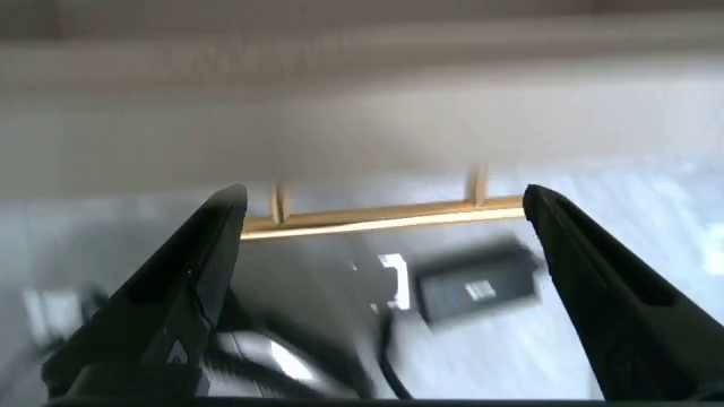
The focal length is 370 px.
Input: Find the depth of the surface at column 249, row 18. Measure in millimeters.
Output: Roughly 232 mm
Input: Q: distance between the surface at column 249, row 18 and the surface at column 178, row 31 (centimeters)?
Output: Roughly 4.5 cm
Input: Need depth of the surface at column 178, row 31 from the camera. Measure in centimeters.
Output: Roughly 23.1 cm
